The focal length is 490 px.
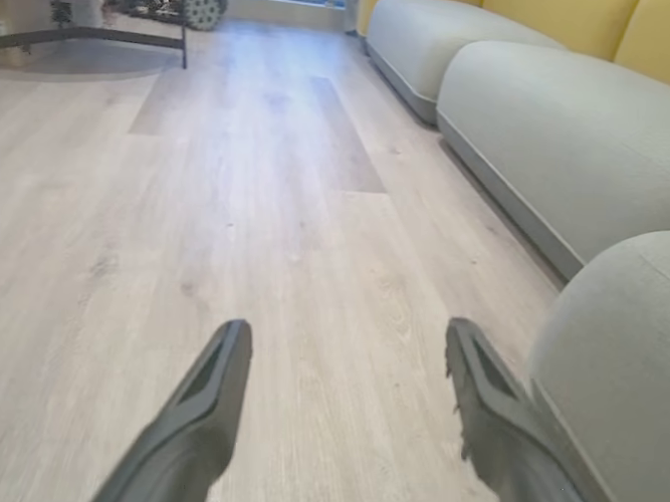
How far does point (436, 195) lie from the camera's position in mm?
1412

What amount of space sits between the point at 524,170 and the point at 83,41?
7.062 ft

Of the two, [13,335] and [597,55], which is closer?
[13,335]

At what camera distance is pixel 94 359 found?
0.75m

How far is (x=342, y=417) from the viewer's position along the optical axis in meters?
0.71

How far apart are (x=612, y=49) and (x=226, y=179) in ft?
4.84

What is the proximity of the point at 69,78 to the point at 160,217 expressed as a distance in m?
1.09

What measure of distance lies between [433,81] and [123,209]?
1214 millimetres

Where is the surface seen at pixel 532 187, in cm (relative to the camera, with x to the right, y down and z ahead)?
(46.4, -15.1, 114.0)

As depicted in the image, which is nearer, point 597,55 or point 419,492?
point 419,492

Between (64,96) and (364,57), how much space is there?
67.10 inches

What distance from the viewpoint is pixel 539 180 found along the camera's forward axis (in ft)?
3.67

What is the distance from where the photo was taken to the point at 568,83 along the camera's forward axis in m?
1.19

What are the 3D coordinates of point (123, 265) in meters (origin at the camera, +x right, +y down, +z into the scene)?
(-0.409, 0.028, 0.963)

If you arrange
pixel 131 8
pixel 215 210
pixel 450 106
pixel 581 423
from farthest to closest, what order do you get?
1. pixel 131 8
2. pixel 450 106
3. pixel 215 210
4. pixel 581 423

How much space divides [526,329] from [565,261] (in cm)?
18.4

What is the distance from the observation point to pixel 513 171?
1239 millimetres

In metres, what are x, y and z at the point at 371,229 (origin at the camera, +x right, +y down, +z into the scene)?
(0.086, -0.053, 1.201)

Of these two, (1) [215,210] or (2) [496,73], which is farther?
(2) [496,73]

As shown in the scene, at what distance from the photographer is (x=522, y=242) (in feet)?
4.06

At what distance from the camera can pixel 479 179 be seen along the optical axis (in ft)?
4.75

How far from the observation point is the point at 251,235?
111.0 centimetres

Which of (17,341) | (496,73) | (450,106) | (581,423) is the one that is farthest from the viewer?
(450,106)
